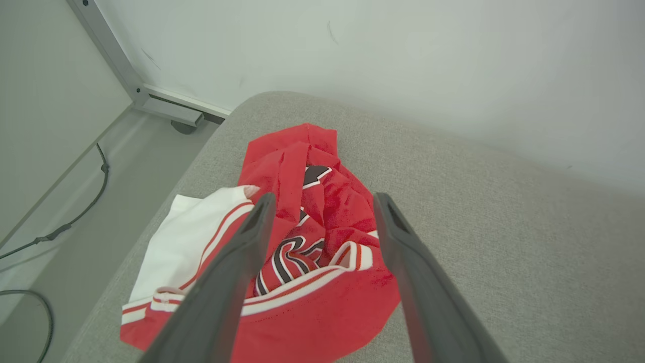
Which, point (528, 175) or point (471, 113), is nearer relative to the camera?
point (528, 175)

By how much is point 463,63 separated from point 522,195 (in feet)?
0.72

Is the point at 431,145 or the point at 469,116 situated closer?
the point at 431,145

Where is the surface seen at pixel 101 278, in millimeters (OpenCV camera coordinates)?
(-472, 229, 513)

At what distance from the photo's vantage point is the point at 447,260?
0.23m

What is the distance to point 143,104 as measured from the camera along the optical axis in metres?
0.66

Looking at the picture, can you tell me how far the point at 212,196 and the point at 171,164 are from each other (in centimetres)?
54.6

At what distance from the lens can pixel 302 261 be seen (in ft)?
0.58

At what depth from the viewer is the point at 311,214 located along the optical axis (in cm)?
20.3

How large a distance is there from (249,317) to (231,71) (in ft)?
1.68

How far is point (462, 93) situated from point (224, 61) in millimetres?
471

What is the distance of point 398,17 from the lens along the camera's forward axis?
1.171ft

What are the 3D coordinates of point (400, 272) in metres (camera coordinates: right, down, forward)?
(0.025, 0.031, 0.076)

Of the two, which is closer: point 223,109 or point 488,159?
point 488,159

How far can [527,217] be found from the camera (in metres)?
0.27

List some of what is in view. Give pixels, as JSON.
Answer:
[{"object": "cable", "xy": [60, 231]}]

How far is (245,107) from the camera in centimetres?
36.0

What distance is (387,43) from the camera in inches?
15.39
